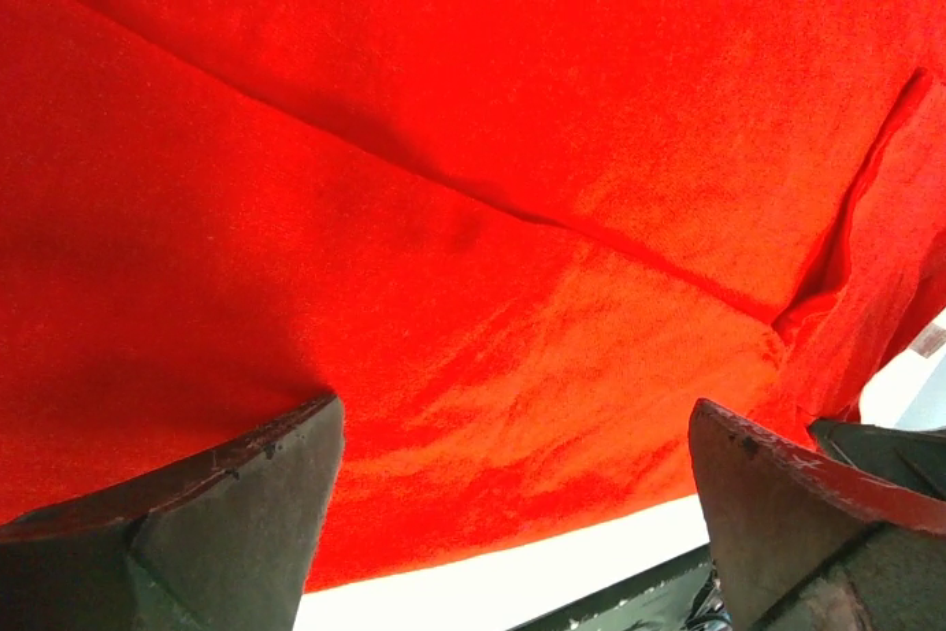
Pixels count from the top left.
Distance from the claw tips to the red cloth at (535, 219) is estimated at 5.1 cm.
